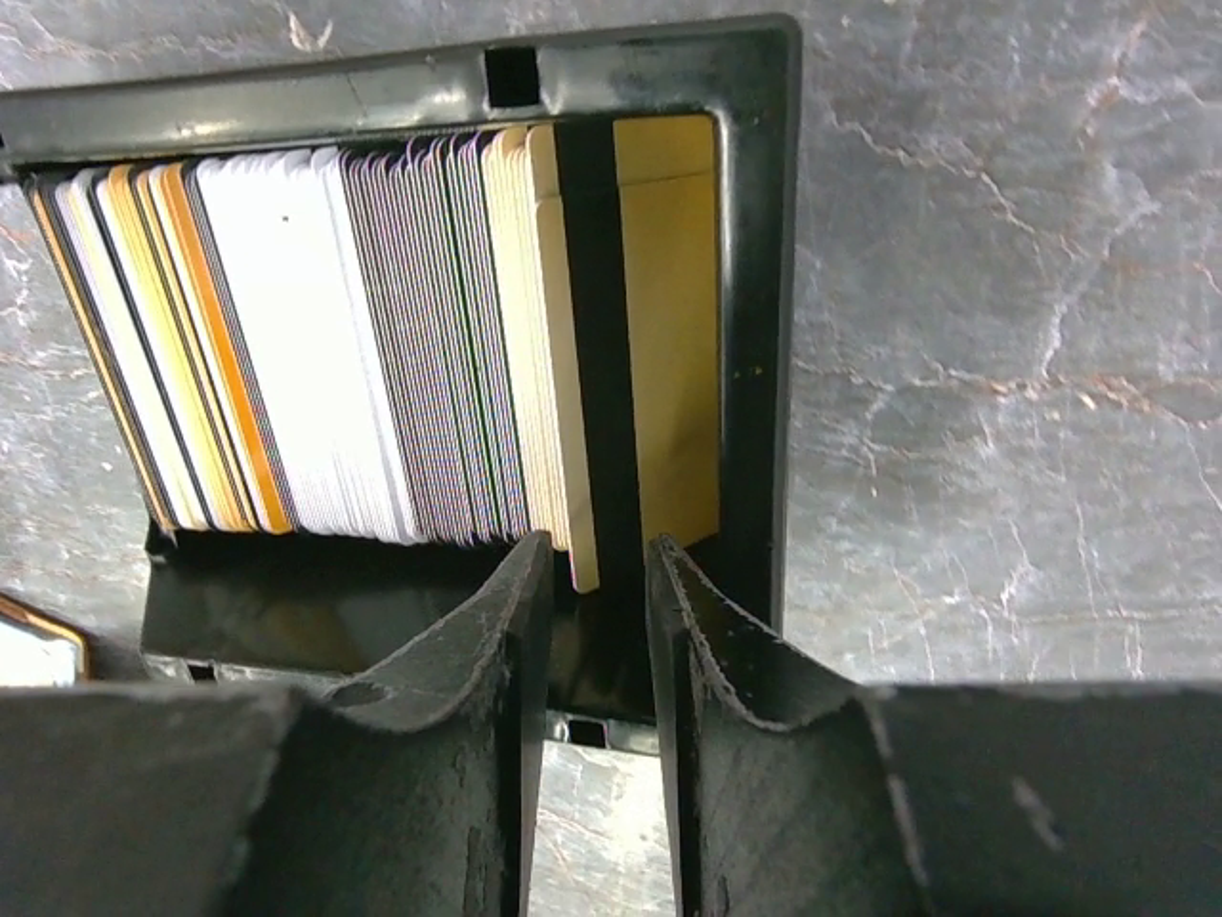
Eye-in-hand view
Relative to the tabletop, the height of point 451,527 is 47 mm.
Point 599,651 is 58 mm above the tabletop.
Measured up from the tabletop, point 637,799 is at 0 mm.
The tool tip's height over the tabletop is 58 mm.
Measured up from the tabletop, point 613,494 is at 47 mm.
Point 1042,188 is 0 mm above the tabletop.
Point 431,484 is 47 mm above the tabletop.
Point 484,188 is 48 mm above the tabletop.
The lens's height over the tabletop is 178 mm.
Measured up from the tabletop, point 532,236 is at 48 mm.
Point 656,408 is 46 mm above the tabletop.
